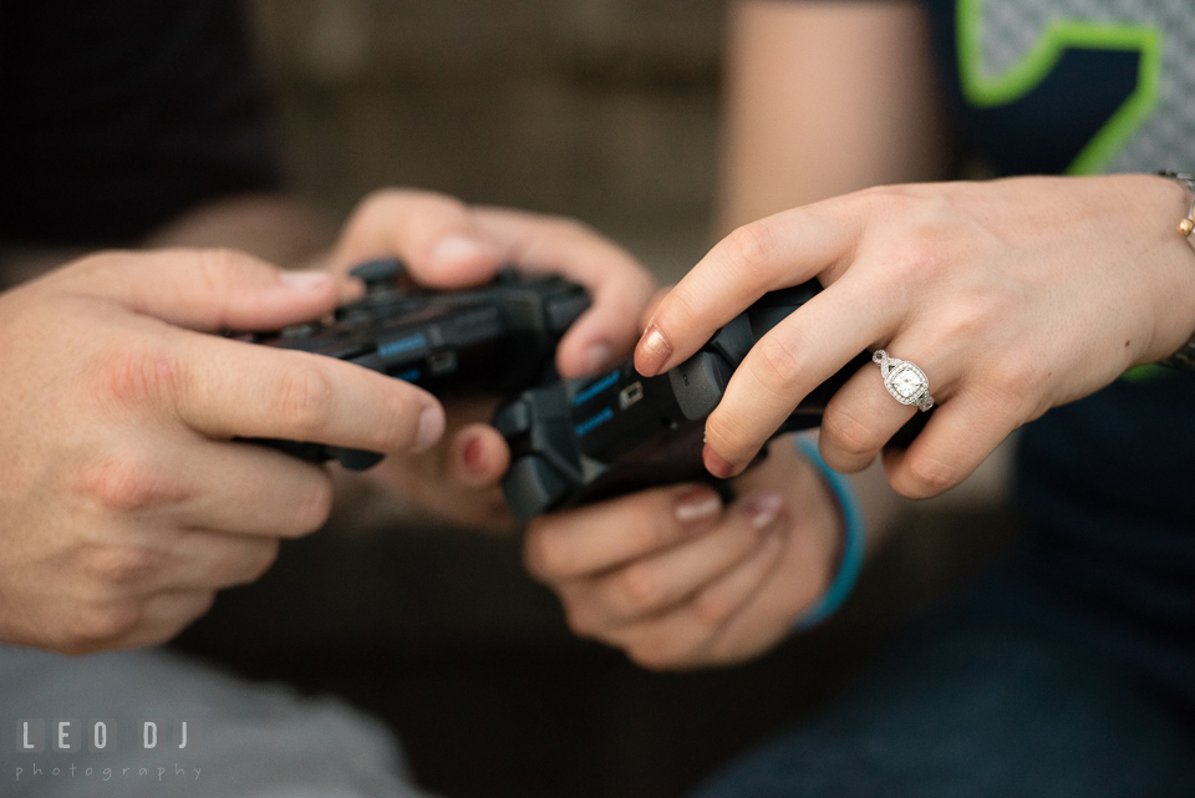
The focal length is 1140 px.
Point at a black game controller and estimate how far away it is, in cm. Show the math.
Position in the image: (642, 418)
Edge pixels: (504, 478), (866, 355)
Apparent span = √((866 - 504)² + (478 - 355)²) = 382 px
Actual span ≈ 10.5 cm
Distance = focal length · actual span / apparent span = 1140 · 10.5 / 382 = 31.3 cm
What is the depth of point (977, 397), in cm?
27.0
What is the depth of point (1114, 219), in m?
0.290
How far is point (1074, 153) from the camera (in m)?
0.394
